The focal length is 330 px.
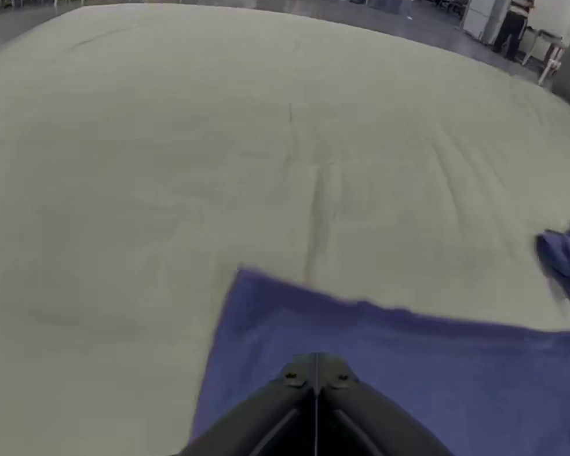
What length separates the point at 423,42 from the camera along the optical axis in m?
3.756

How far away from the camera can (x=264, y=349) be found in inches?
8.20

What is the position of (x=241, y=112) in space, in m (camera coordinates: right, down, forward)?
(-0.060, -0.153, 0.417)

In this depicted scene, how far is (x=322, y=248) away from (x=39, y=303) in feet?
0.767

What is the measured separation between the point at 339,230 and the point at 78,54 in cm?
65.8

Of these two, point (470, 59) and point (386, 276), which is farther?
point (470, 59)

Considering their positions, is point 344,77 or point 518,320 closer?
point 518,320

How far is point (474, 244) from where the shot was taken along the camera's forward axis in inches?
11.78

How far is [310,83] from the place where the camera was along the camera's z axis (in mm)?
518

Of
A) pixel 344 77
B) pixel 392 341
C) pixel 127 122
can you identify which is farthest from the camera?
pixel 344 77

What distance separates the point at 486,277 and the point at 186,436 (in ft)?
0.917

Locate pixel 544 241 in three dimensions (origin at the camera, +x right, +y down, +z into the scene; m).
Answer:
(0.295, 0.018, 0.298)

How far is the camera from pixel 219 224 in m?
0.279

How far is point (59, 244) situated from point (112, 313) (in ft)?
0.289

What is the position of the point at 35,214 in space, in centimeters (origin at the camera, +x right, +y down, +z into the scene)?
(-24.0, -1.0, 25.9)

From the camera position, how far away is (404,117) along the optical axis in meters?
0.478

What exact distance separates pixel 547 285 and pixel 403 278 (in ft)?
0.575

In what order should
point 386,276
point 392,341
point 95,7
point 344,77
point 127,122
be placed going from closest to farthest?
point 392,341, point 386,276, point 127,122, point 344,77, point 95,7

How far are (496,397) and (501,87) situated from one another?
959mm

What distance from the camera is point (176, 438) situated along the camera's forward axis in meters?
0.162

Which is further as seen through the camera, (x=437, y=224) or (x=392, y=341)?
(x=437, y=224)

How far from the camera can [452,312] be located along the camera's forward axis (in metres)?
0.241

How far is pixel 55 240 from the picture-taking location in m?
0.243
